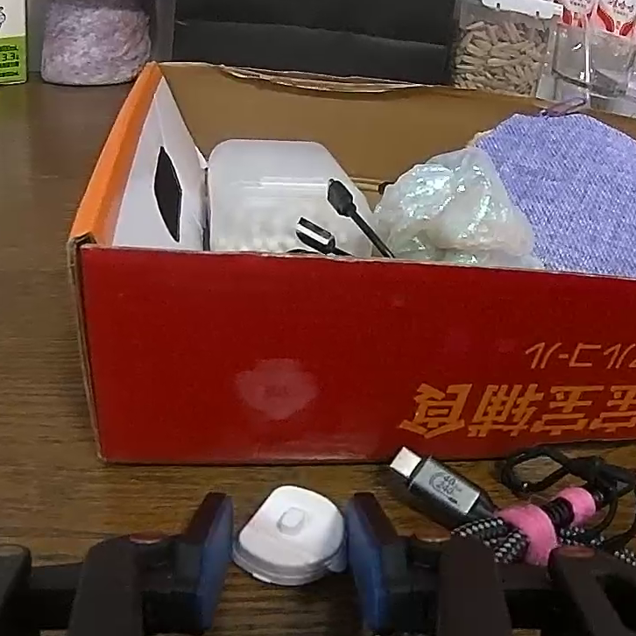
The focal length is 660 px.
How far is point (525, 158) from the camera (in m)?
0.29
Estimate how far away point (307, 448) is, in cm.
18.9
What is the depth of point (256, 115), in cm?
35.1
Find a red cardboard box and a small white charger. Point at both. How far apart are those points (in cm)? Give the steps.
Red cardboard box: pixel (473, 367), depth ≈ 17.4 cm
Small white charger: pixel (291, 535), depth ≈ 15.5 cm
Difference in the image plane ≈ 6.4 cm
Depth difference = 17.4 − 15.5 = 1.9 cm
Distance = √(difference in the image plane² + depth difference²) = √(6.4² + 1.9²) = 6.7 cm
